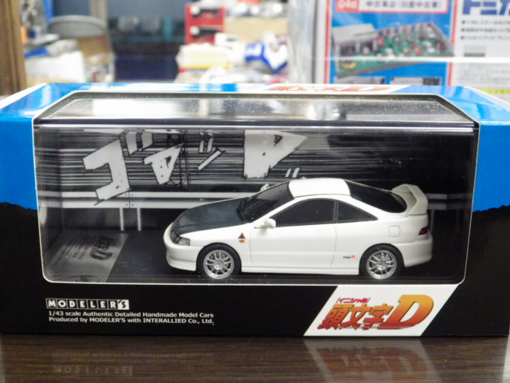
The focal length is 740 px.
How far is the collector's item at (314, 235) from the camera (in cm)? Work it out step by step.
Endpoints: (162, 235), (432, 235)
Physical size ≈ 10.5 cm
Apparent size = 432 - 162 = 270 px
Distance from the camera = focal length × physical size / apparent size = 740 × 10.5 / 270 = 28.8 cm
